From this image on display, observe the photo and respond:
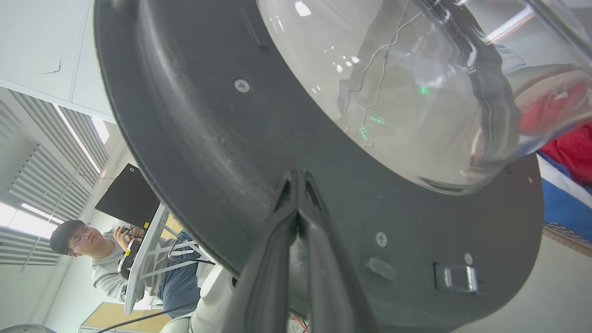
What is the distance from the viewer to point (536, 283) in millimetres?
404
